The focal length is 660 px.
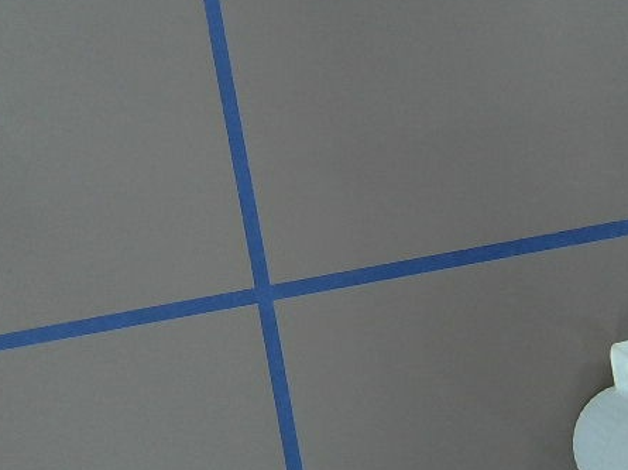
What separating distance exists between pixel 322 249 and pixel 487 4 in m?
0.19

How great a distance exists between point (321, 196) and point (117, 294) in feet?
0.47

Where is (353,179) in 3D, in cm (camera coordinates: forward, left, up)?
(41.8, -2.5, 3.5)

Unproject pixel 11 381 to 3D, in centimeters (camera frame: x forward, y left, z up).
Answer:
(42.9, 19.3, -9.4)

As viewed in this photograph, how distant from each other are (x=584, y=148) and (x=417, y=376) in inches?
7.05

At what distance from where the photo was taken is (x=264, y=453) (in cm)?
41.8

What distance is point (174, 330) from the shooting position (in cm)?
42.3

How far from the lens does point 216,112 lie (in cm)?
42.4

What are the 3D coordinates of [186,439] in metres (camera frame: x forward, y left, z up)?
(0.421, 0.080, -0.130)

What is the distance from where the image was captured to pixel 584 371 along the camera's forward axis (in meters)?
0.41

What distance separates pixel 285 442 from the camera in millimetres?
417

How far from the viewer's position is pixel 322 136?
0.42 m

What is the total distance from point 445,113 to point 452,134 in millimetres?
14

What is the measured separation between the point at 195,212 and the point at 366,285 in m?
0.12

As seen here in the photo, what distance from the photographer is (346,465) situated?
1.359ft

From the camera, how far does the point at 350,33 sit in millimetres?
420

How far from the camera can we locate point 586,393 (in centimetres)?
40.5

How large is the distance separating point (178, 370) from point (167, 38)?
0.21m
